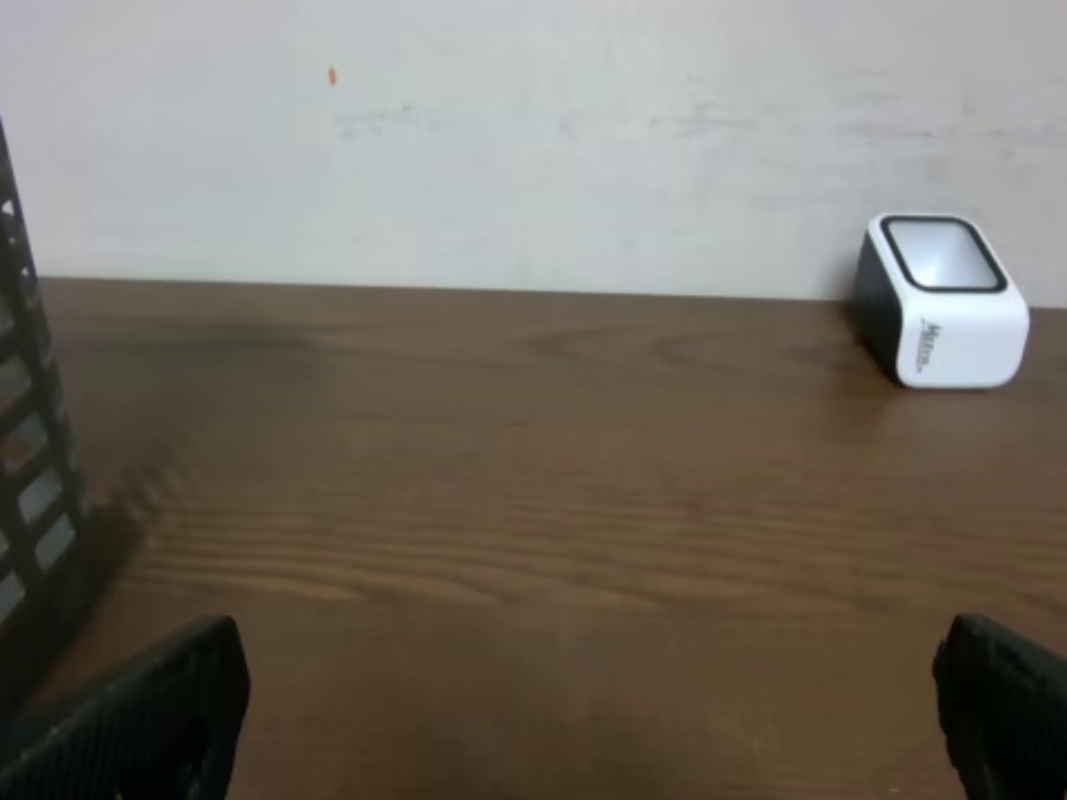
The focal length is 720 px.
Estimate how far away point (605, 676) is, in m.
0.289
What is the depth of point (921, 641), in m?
0.307
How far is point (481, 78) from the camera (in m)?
0.534
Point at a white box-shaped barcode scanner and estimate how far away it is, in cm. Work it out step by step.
Pixel: (943, 312)
Endpoints: (854, 301), (1023, 301)
Span in pixels = 1023 - 854 = 169 px
Real span: about 11.6 cm
Distance = focal length * real span / span in pixels = 720 * 11.6 / 169 = 49.4 cm
